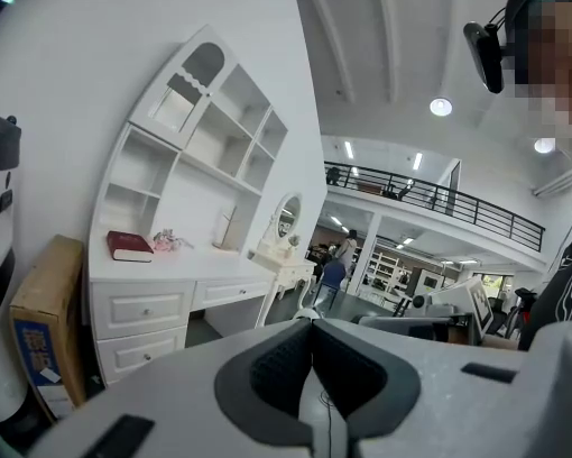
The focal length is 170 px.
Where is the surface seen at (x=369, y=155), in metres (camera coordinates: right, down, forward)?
(2.909, -2.670, 5.335)

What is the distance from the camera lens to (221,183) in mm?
1242

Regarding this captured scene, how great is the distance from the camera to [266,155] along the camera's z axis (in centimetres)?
127.7

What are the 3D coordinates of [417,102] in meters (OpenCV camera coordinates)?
(3.392, -3.486, 3.142)

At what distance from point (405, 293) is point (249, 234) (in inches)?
95.20

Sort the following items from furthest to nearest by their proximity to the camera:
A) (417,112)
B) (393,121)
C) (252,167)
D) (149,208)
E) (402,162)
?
(402,162) > (393,121) > (417,112) > (252,167) > (149,208)

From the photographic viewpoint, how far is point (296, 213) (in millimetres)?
2289

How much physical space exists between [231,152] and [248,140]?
0.489 feet

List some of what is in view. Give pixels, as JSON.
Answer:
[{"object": "drawers", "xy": [143, 313]}, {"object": "red book", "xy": [128, 246]}]

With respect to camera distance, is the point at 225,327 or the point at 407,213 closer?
the point at 225,327

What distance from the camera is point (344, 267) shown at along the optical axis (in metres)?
3.02

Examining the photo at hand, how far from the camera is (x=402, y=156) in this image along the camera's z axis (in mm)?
4602

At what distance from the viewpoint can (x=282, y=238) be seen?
2029 millimetres

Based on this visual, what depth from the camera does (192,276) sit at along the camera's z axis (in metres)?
0.64

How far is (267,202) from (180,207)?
89.9cm

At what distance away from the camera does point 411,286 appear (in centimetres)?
204.8

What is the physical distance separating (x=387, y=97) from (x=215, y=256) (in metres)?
5.64

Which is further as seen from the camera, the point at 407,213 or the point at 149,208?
the point at 407,213
